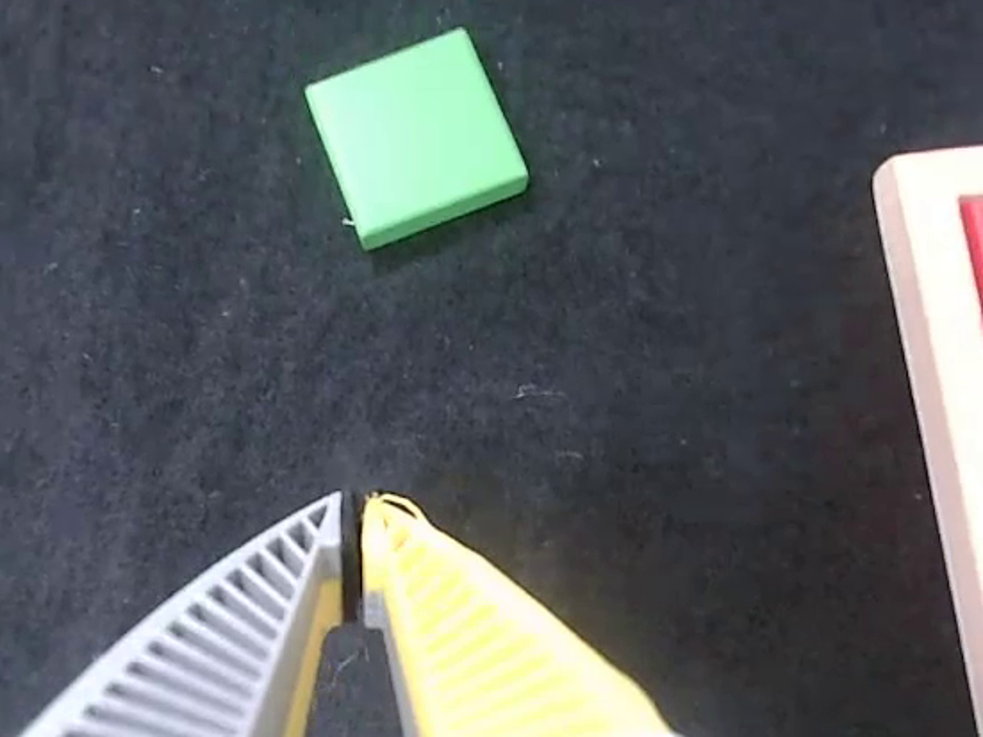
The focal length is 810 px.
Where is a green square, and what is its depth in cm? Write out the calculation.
Pixel: (418, 141)
Edge pixels: (334, 169), (498, 107)
Span in the image = √((498 − 334)² + (169 − 107)²) = 175 px
Real span ≈ 3.4 cm
Distance from the camera = focal length × real span ÷ span in the image = 810 × 3.4 ÷ 175 = 15.7 cm
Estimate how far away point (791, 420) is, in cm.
15.0
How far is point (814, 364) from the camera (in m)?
0.151
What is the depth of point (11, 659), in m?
0.155
